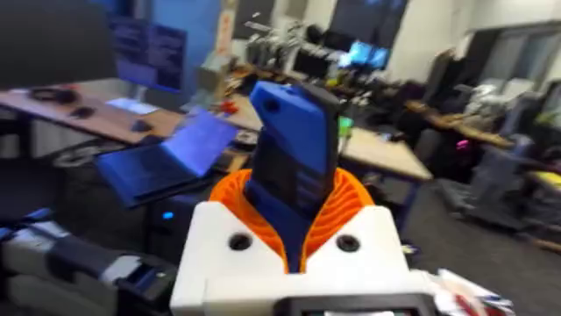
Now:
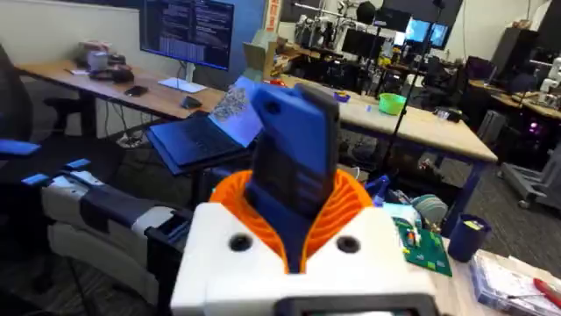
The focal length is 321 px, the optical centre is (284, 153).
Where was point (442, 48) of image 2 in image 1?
[383, 69]
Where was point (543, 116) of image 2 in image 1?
[470, 136]
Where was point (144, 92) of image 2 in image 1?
[91, 114]
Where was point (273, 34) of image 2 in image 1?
[225, 57]
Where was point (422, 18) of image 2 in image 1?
[364, 41]
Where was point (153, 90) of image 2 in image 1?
[101, 112]
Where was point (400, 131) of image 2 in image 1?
[346, 152]
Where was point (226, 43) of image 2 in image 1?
[178, 66]
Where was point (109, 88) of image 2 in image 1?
[51, 109]
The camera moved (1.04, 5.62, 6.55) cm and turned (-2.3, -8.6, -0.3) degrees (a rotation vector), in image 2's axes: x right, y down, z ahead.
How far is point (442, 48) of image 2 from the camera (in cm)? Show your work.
Same point in image 1: (383, 69)
Lens distortion: small
Without the rotation = (383, 69) rotated by (2.3, 8.6, 0.3) degrees = (441, 50)
Disparity in y = 50 − 48 = 2 px, too small to triangulate
Depth by eye ≈ 583.1 cm
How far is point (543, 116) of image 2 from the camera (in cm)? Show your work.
Same point in image 1: (470, 136)
Lens distortion: small
Without the rotation = (470, 136) rotated by (2.3, 8.6, 0.3) degrees = (542, 122)
Disparity in y = 122 − 116 = 6 px, too small to triangulate
Depth by eye ≈ 401.4 cm
